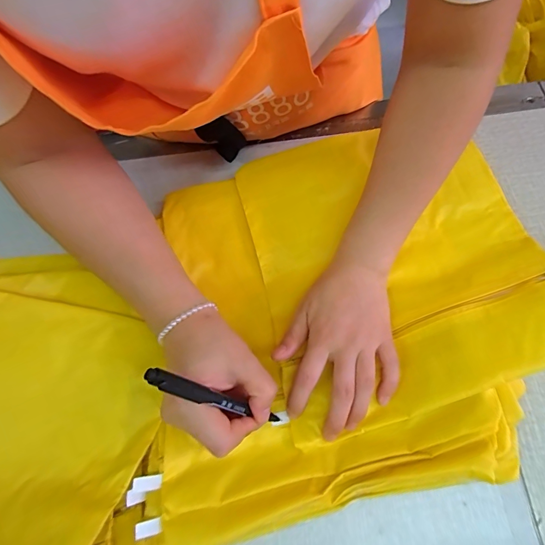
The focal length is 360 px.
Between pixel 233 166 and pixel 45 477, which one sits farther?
pixel 233 166

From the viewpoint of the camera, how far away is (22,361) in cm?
35.8

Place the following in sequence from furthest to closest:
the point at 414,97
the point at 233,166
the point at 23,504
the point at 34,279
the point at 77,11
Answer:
the point at 233,166
the point at 34,279
the point at 23,504
the point at 414,97
the point at 77,11

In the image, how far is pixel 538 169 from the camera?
36.1 centimetres

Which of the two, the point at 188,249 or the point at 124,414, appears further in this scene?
the point at 188,249

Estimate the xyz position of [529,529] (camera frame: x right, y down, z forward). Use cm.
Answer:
(20.1, 19.9, 26.2)

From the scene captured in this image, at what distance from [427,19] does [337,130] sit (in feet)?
0.675

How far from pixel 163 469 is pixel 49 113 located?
0.291 m

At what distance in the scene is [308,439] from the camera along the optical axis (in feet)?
0.980

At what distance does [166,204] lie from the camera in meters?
0.392

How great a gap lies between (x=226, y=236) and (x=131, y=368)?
0.483ft

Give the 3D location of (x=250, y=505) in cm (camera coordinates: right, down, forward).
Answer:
(-1.3, 17.1, 28.4)

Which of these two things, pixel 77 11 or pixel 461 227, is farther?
pixel 461 227

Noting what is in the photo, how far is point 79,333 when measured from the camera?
35.4 cm

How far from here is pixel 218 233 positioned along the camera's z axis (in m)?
0.385

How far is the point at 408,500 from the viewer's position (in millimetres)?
287

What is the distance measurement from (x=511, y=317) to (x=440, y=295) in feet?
0.205

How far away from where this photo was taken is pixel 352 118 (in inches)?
16.92

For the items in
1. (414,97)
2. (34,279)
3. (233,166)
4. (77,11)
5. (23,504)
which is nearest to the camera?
(77,11)

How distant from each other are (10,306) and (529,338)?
0.444 meters

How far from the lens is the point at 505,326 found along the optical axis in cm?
26.9

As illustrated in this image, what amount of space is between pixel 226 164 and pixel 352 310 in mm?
247

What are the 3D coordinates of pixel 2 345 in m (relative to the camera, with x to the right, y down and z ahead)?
(-0.230, 0.060, 0.361)
